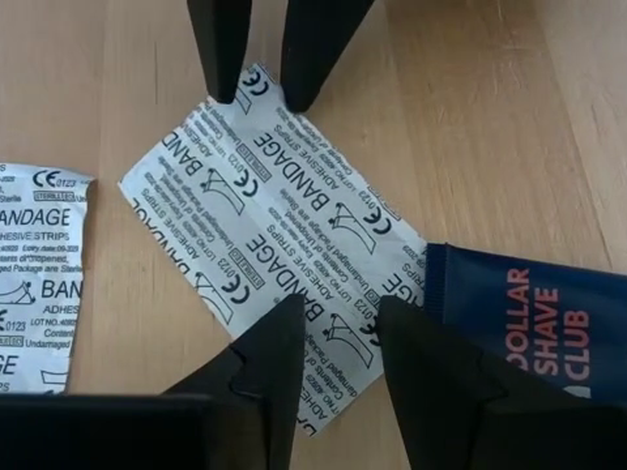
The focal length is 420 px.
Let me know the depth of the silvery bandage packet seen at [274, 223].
4.5 in
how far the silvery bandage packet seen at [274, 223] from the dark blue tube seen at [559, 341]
2.8 in
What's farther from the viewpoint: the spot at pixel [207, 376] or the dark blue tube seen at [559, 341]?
the dark blue tube seen at [559, 341]
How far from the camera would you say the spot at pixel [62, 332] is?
4.3 in
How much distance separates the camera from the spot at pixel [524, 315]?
3.8 in
